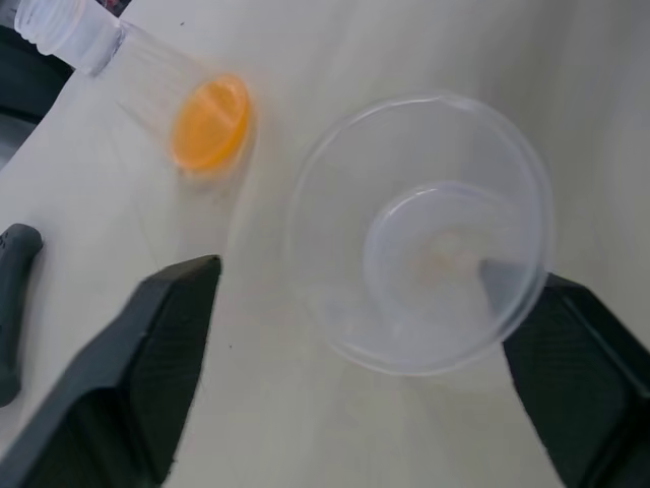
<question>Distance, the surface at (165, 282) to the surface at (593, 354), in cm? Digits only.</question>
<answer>7</answer>
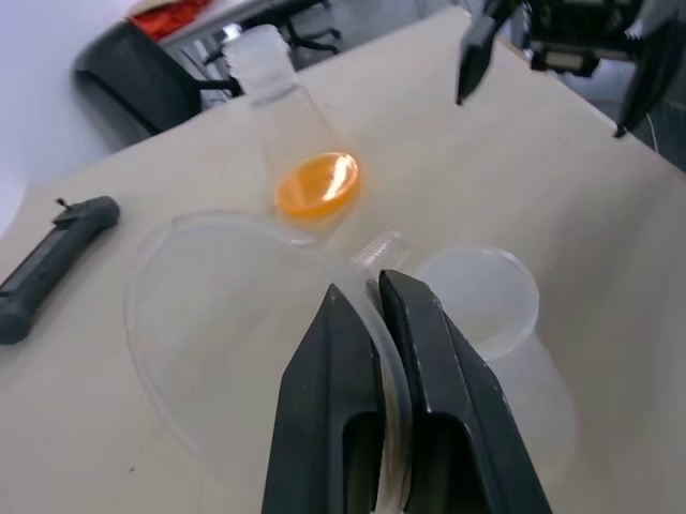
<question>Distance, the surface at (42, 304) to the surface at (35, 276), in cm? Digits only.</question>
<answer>5</answer>
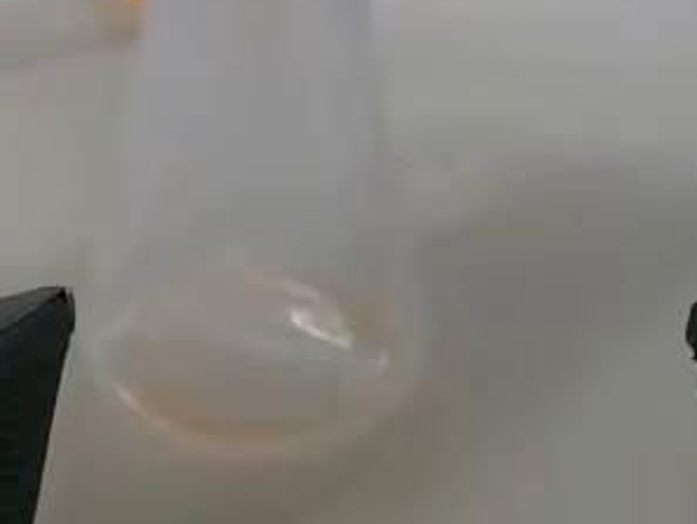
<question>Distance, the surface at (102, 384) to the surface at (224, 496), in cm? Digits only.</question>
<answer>4</answer>
